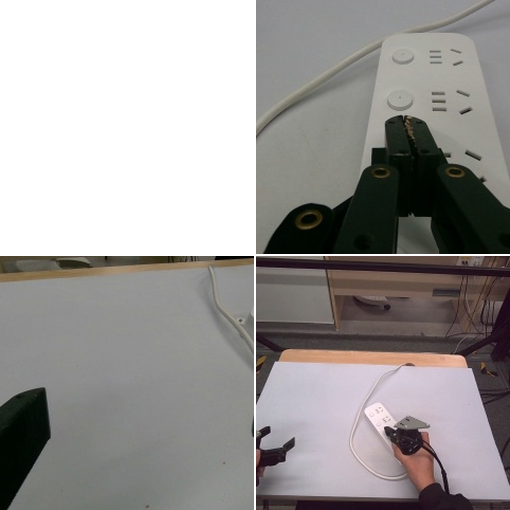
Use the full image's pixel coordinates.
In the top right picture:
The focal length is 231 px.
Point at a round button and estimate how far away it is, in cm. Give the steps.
Pixel: (397, 98)
Edges: (387, 100), (412, 100)
Apparent span = 412 − 387 = 25 px
Real span ≈ 1.4 cm
Distance from the camera = focal length × real span / apparent span = 231 × 1.4 / 25 = 12.9 cm
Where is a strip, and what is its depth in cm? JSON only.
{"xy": [423, 80], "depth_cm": 14.2}
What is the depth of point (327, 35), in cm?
24.7
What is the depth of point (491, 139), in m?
0.111
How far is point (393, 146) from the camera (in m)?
0.081
